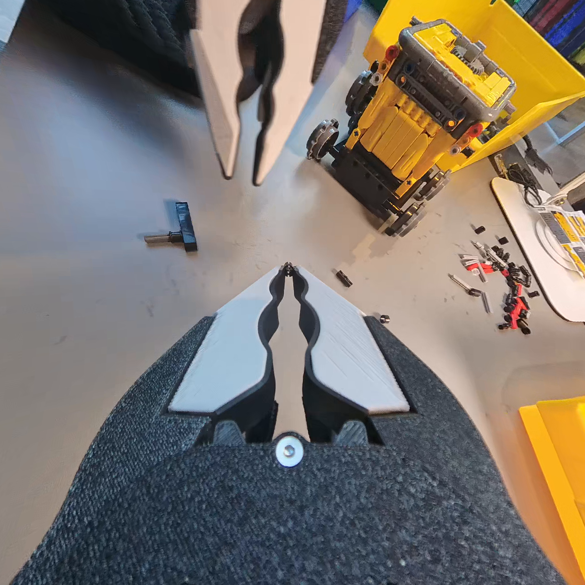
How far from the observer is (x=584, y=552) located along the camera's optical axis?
0.17 meters

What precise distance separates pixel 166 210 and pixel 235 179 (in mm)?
66

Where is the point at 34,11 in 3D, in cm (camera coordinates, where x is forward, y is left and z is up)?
(20.8, 21.8, 23.8)

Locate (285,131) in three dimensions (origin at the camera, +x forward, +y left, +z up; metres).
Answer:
(0.149, 0.004, 0.098)

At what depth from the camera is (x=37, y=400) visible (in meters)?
0.12

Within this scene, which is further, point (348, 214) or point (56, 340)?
point (348, 214)

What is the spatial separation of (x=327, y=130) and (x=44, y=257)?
233 millimetres

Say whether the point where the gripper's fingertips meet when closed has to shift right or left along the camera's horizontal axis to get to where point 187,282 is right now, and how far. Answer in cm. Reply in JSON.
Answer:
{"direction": "left", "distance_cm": 7.0}

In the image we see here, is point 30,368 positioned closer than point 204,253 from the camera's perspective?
Yes

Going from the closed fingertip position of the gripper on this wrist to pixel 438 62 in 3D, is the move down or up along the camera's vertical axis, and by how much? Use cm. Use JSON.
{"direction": "up", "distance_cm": 13.6}

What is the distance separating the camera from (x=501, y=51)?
416 millimetres

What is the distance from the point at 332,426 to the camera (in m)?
0.07

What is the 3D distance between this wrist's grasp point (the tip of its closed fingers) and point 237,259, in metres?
0.05

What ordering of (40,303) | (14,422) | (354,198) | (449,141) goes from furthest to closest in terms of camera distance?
(354,198)
(449,141)
(40,303)
(14,422)

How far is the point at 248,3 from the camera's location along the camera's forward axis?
0.398ft

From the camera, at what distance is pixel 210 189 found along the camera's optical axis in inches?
7.87

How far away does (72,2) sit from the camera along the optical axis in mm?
201

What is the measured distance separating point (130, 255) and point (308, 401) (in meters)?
0.15

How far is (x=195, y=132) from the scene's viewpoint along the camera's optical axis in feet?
0.71

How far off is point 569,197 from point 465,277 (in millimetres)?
2535

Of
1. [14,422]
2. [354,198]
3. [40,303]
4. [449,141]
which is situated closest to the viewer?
[14,422]

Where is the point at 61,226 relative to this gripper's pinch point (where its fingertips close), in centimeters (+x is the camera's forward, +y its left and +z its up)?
(-0.1, 14.3, 2.6)

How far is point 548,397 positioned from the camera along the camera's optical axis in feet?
0.78

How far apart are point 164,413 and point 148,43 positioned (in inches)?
11.96

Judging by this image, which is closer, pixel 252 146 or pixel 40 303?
pixel 40 303

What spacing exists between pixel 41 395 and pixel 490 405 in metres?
0.31

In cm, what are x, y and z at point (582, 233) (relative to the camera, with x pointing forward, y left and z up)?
(40.7, -48.0, 9.8)
